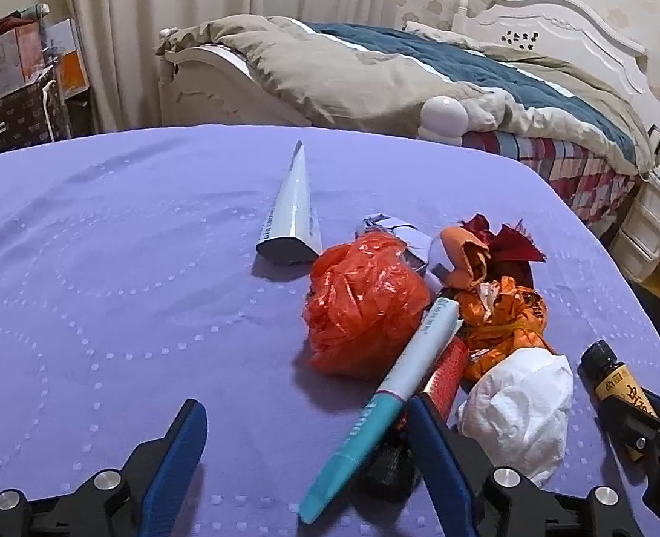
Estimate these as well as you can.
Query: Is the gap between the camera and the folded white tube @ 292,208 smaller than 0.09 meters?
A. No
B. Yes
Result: A. No
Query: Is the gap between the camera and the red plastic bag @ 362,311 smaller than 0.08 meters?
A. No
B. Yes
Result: A. No
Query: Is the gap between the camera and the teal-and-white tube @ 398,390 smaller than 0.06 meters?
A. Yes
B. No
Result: B. No
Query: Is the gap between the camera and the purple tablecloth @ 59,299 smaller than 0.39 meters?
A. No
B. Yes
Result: B. Yes
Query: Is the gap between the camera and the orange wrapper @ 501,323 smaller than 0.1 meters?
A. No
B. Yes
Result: A. No
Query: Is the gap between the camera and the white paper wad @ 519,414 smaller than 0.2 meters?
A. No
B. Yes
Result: B. Yes
